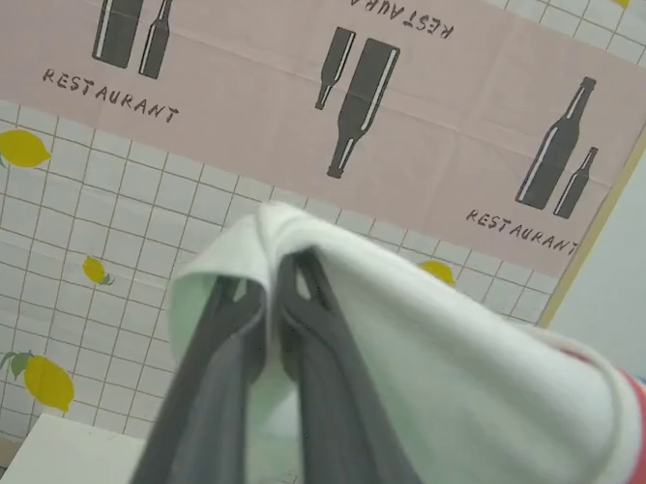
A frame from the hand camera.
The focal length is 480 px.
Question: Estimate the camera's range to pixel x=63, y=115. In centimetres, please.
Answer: 54.7 cm.

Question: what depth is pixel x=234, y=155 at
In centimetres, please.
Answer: 60.2 cm.

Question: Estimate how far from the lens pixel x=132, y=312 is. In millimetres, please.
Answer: 662 mm.

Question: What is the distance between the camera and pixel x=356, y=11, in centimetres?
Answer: 56.5 cm.

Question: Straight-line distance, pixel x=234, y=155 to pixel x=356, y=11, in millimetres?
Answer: 232 mm.

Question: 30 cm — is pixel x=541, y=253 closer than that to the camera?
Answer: No.

